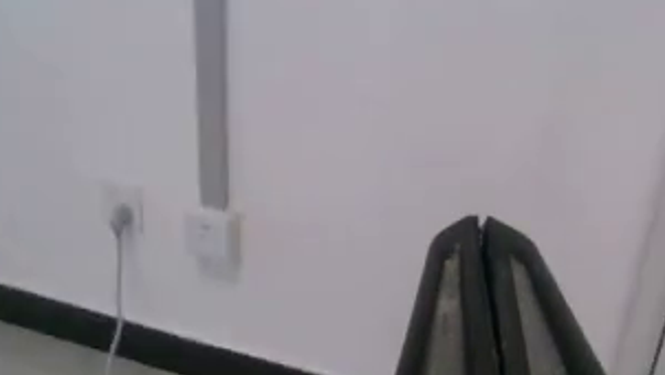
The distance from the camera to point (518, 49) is 699 millimetres.
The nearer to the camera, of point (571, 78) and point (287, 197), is point (571, 78).
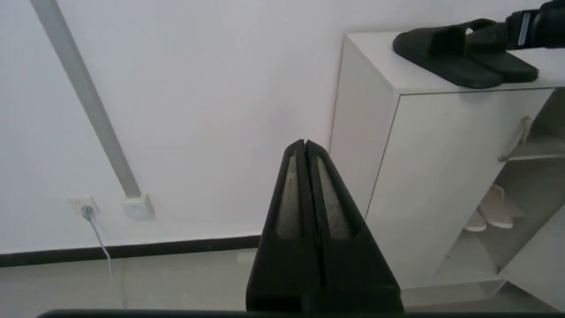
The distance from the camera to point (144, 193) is 723 millimetres.
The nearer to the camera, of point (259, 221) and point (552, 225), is point (552, 225).
